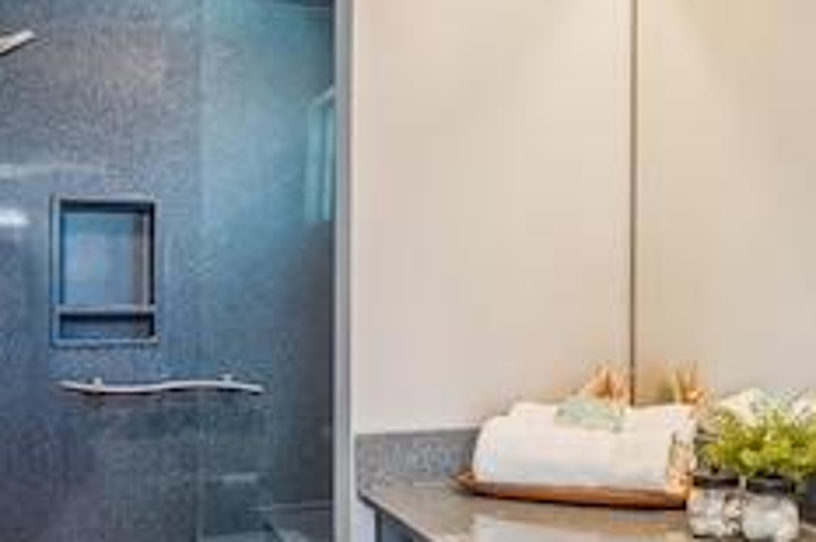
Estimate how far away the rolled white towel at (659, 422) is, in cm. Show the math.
Opposite edges: (626, 413), (695, 424)
Real size ≈ 12.5 cm
Apparent size = √((695 - 626)² + (424 - 413)²) = 70 px
Focal length ≈ 1080 px
Depth = focal length × real size / apparent size = 1080 × 12.5 / 70 = 192.9 cm
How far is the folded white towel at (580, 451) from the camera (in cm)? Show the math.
Opposite edges: (475, 444), (686, 453)
Real size ≈ 36.7 cm
Apparent size = √((686 - 475)² + (453 - 444)²) = 211 px
Depth = focal length × real size / apparent size = 1080 × 36.7 / 211 = 187.8 cm
